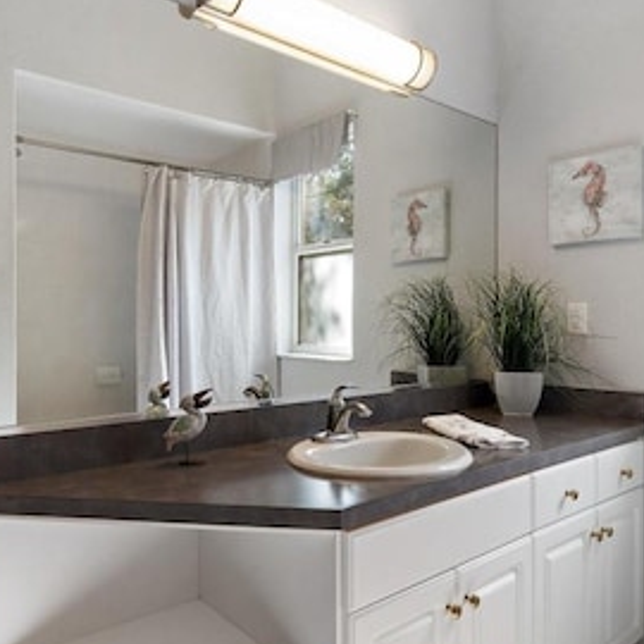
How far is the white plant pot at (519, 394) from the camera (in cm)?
191.0
